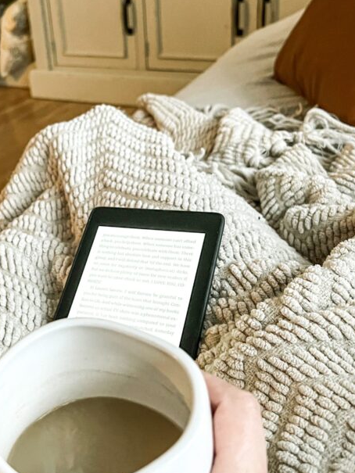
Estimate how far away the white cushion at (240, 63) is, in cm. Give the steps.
Opposite edges: (176, 97), (299, 98)
Real size ≈ 25.3 cm
Apparent size = √((299 − 176)² + (98 − 97)²) = 123 px
Focal length ≈ 630 px
Depth = focal length × real size ÷ apparent size = 630 × 25.3 ÷ 123 = 129.6 cm
